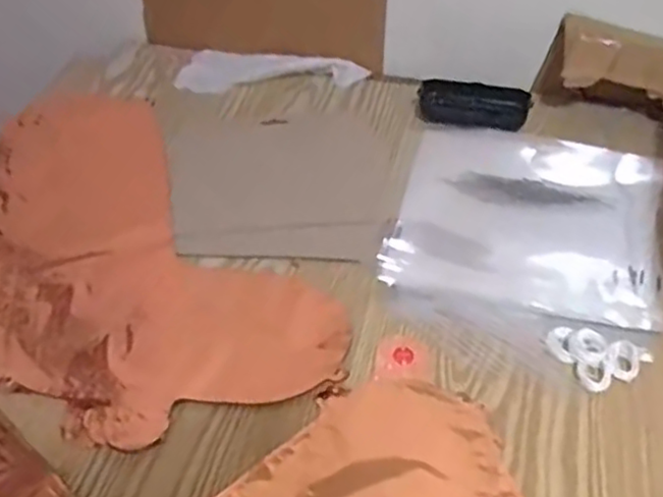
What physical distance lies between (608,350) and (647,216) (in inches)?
6.46

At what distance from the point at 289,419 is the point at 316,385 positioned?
0.102 feet

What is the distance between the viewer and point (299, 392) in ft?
1.598

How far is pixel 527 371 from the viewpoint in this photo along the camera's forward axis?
0.498m

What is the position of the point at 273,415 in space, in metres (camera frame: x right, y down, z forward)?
(-0.039, 0.113, 0.476)

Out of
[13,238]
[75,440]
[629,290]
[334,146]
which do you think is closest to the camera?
[75,440]

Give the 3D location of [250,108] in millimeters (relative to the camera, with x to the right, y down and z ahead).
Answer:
(-88, -152, 761)

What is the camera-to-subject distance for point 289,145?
0.705 m

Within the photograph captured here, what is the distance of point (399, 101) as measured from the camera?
0.747 m

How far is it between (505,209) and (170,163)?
32.4 centimetres

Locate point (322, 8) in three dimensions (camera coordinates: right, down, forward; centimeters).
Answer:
(-1.0, -26.8, 78.3)

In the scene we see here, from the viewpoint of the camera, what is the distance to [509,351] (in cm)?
50.9

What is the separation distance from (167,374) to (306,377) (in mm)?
98

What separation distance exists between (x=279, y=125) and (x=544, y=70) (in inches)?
11.53

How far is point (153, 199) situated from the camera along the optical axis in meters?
0.637

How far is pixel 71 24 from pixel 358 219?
547 mm

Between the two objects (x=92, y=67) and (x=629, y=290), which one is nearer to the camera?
(x=629, y=290)

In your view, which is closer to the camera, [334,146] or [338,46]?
[334,146]

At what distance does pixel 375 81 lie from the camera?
78.0cm

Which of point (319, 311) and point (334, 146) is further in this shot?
point (334, 146)

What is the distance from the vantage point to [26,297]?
0.560 meters

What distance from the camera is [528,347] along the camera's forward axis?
509 millimetres

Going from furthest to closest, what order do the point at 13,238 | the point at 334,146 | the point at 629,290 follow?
the point at 334,146 → the point at 13,238 → the point at 629,290
